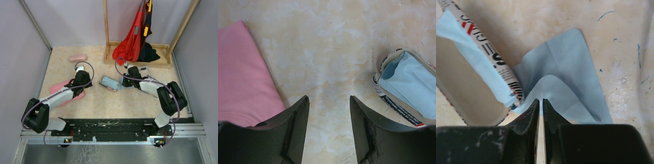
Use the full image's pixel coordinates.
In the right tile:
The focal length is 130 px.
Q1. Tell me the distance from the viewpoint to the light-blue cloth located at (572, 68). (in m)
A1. Around 0.16 m.

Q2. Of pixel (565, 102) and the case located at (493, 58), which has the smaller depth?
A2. The case located at (493, 58).

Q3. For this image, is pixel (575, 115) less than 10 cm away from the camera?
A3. No.

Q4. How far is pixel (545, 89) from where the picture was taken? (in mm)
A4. Around 166 mm.

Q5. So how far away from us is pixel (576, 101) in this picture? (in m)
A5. Around 0.16 m.

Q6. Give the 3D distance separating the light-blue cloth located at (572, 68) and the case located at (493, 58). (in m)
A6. Around 0.09 m.

